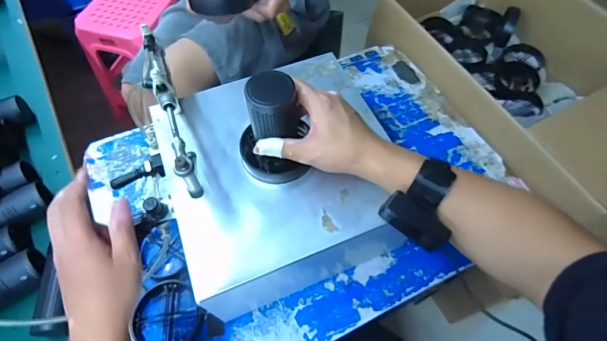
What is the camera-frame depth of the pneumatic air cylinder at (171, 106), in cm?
46.4
